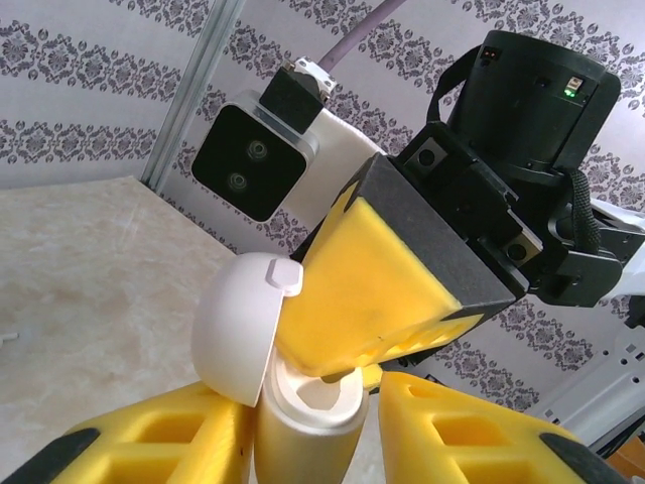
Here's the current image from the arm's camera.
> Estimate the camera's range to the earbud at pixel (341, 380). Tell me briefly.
8.4cm or so.
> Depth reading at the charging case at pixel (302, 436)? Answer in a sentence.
It's about 7.1cm away.
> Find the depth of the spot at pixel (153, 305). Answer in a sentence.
Its depth is about 55.5cm.
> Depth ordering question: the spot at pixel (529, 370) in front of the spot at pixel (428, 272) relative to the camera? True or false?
false
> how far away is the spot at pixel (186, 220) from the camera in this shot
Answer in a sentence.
That's 79.9cm.
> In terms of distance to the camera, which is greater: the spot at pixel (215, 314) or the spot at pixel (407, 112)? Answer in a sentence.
The spot at pixel (407, 112) is more distant.
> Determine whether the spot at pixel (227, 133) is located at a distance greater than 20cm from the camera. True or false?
false
